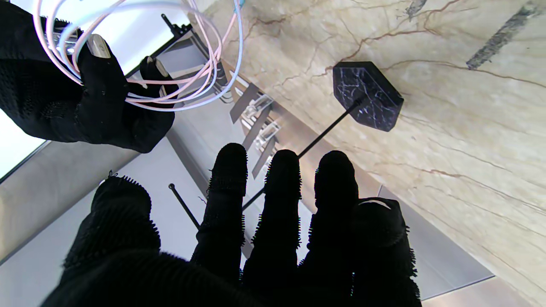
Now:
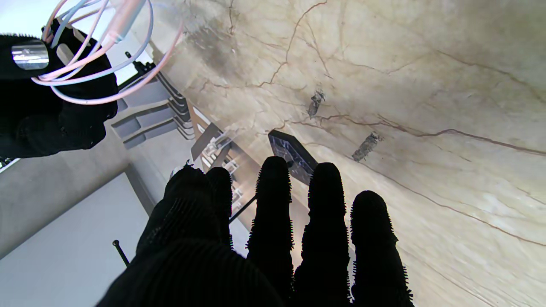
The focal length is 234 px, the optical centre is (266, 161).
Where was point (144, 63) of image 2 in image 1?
[180, 25]
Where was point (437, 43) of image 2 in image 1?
out of view
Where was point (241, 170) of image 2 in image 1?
[283, 130]
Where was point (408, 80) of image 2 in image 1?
out of view
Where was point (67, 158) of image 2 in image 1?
hidden
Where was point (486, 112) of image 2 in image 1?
out of view
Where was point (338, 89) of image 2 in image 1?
out of view
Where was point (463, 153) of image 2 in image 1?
out of view
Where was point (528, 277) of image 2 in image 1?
out of view
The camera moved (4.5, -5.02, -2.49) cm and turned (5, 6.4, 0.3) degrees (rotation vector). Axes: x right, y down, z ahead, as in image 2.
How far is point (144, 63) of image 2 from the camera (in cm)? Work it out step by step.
Same point in image 1: (180, 25)
Lens distortion: small
With the camera's turn undone = (180, 25) rotated by (-5, -6.4, -0.3) degrees = (153, 46)
Parallax in y = 46 - 63 = -17 px
Pixels from centre = 46 - 161 = -115 px
Depth = (focal length * move down - pixels from centre * move ahead) / parallax = (234 * (-5.02) - (-115) * (-2.49)) / (-17) = (-1174.68 - 286.35) / (-17) = -1461.03 / (-17) = 85.9 cm
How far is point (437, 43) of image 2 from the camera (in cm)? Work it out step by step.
Same point in image 1: out of view, so can't triangulate
Depth ~ 9.4 cm
